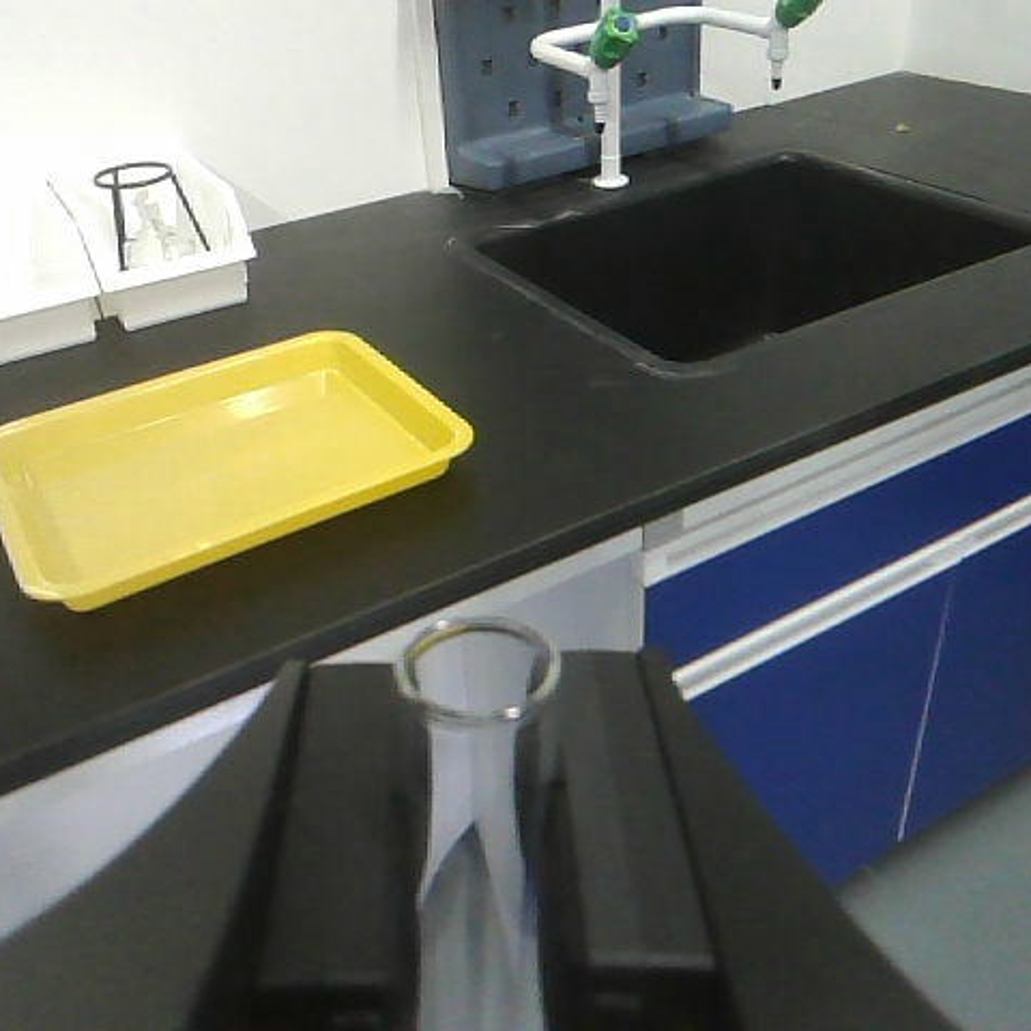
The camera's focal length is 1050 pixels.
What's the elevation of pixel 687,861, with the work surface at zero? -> It's 375 mm up.
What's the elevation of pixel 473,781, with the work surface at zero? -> It's 365 mm up.
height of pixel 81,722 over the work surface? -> It's 0 mm up.
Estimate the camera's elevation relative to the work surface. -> It's 449 mm up.
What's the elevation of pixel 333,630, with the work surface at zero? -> Its height is 0 mm.
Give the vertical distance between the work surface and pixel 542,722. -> It's 371 mm up.
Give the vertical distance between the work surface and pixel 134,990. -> Its height is 387 mm.
